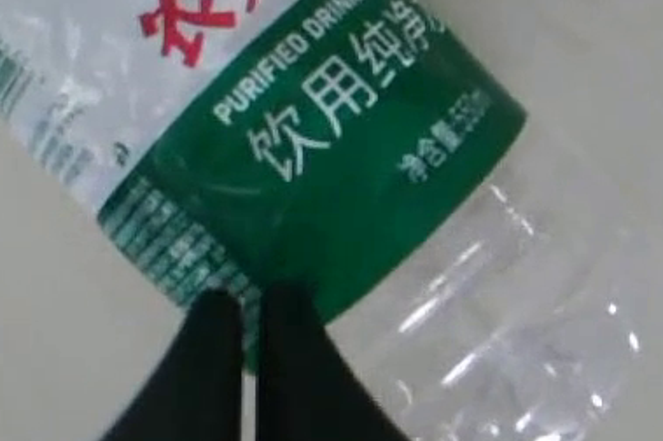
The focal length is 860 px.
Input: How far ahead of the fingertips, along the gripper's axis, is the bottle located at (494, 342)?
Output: Approximately 5.3 centimeters.
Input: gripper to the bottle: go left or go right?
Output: Right.
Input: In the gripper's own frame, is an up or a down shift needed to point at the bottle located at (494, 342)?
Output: Down.
